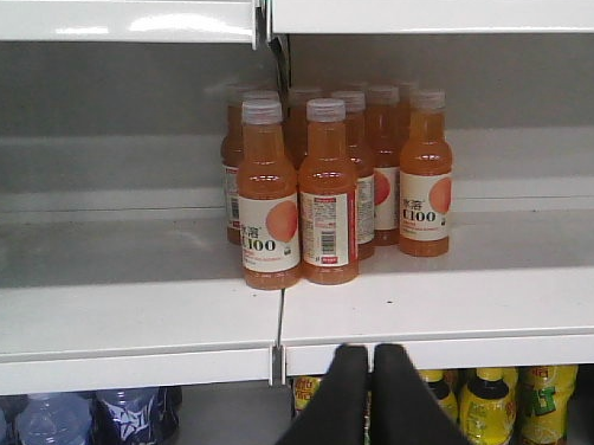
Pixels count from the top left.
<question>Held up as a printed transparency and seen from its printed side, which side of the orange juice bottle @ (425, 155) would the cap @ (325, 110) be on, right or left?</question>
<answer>left</answer>
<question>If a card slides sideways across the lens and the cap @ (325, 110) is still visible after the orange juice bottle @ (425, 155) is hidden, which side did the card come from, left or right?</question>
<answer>right</answer>
